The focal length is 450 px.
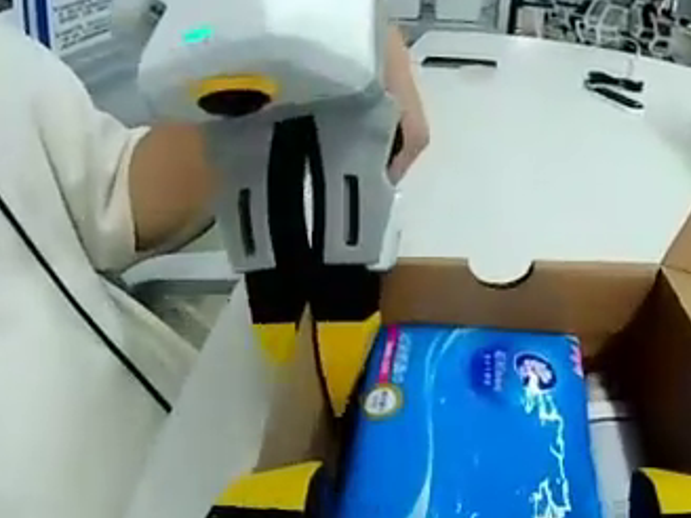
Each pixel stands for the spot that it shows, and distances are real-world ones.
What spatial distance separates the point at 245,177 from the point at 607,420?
19.5 centimetres

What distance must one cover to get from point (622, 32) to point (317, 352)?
5.790 metres

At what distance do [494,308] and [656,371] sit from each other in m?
0.083

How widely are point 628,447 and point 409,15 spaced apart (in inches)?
94.43

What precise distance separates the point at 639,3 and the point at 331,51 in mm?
6000

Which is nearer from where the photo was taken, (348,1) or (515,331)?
(348,1)

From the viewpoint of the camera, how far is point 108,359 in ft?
0.827

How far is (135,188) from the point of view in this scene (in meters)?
0.348

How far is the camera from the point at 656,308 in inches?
6.65

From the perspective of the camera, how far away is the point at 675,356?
0.147 meters

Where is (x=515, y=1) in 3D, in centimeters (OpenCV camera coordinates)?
(75.9, -131.1, 183.6)

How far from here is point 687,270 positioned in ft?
0.569

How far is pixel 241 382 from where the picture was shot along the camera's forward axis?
26.4 centimetres

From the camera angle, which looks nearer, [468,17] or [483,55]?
[483,55]

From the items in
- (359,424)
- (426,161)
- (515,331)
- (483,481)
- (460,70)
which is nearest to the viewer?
(483,481)

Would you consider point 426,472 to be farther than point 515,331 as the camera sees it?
No

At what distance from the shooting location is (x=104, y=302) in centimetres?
28.8

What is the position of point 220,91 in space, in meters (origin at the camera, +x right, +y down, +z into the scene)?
(-0.032, -0.040, 0.100)

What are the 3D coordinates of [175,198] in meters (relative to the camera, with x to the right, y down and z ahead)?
(-0.146, -0.050, 0.355)

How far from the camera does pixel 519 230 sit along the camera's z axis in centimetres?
36.1

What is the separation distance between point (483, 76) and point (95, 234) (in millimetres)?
766

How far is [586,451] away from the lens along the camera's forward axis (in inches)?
5.50

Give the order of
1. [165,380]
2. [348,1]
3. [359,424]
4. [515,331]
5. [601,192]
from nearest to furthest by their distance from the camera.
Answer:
[348,1] → [359,424] → [515,331] → [165,380] → [601,192]
